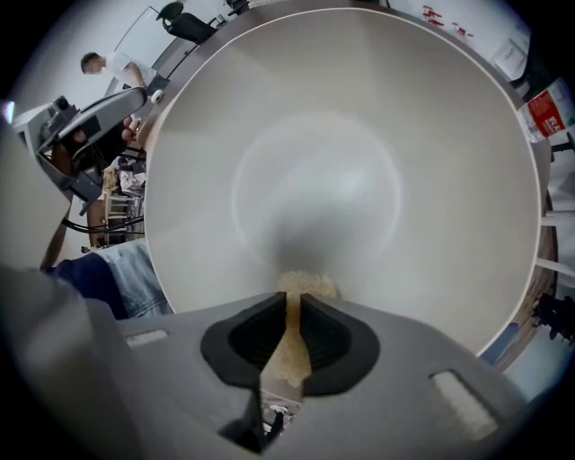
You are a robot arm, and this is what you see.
How far is pixel (x=269, y=299) from me, looking through this camera? Tell me briefly.
Answer:
It's roughly 9.3 centimetres from the lens.
How far is pixel (x=226, y=161) from me, looking through this camera? Tell me briefly.
Answer:
It's roughly 14.8 centimetres from the lens.
How far is pixel (x=304, y=188) from me, looking through this camera? Tell me briefly.
Answer:
It's roughly 13.5 centimetres from the lens.
How far is pixel (x=326, y=186) from me, looking through this camera? Tell me briefly.
Answer:
It's roughly 12.9 centimetres from the lens.
How far is pixel (x=284, y=186) from me, looking through this camera? Tell me briefly.
Answer:
It's roughly 14.1 centimetres from the lens.
